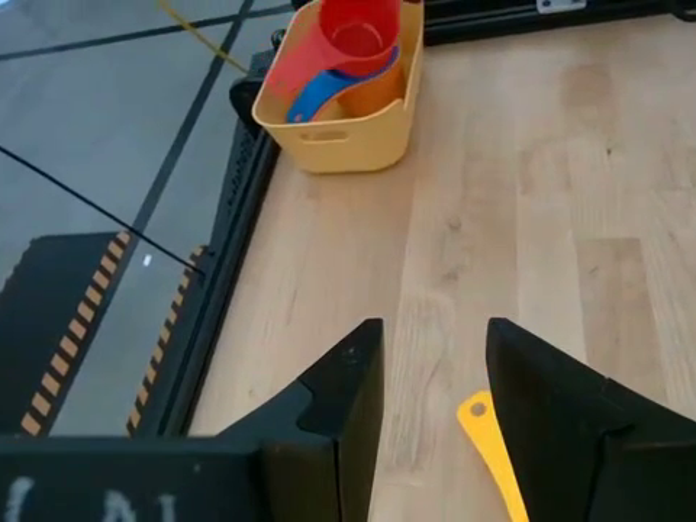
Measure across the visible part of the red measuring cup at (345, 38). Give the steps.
Real size: about 12.6 cm
Edges: (280, 55), (399, 24)
Size in the image = sqrt((399 - 280)^2 + (55 - 24)^2) = 123 px
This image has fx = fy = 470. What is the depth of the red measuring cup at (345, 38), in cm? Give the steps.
Depth = focal length * real size / size in the image = 470 * 12.6 / 123 = 48.1 cm
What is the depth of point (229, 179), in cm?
51.4
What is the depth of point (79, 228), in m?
1.851
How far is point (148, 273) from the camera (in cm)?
162.1
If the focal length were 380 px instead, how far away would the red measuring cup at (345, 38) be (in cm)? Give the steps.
Depth = focal length * real size / size in the image = 380 * 12.6 / 123 = 38.9 cm
